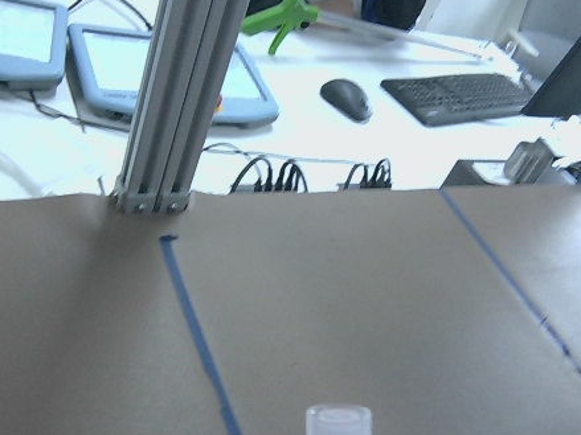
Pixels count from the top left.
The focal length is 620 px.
For the point at (413,422) versus the point at (356,99), closer to the camera is the point at (413,422).
The point at (492,398) sits 0.574 m from the camera.
The point at (117,401) has a depth from the camera of 0.445 m.
The actual distance between the point at (155,306) and the point at (117,401) is close to 0.096 m.
The z-distance from the camera to the point at (552,105) is 1.030 m.
Checking the point at (291,247) against the point at (155,306), the one with less depth is the point at (155,306).
From the point at (291,247) to the point at (413,422) it is 0.210 m.
